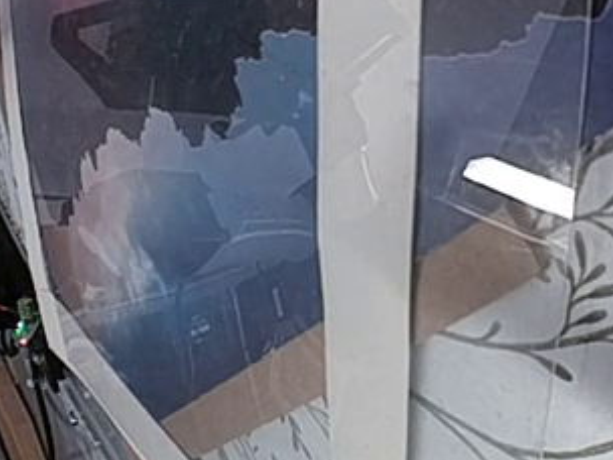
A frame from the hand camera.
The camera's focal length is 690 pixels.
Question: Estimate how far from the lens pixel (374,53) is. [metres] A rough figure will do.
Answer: ~0.11 metres

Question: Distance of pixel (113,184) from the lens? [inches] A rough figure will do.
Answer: ~9 inches

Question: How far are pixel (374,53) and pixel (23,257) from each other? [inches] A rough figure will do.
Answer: ~16 inches

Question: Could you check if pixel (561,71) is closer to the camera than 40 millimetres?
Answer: no

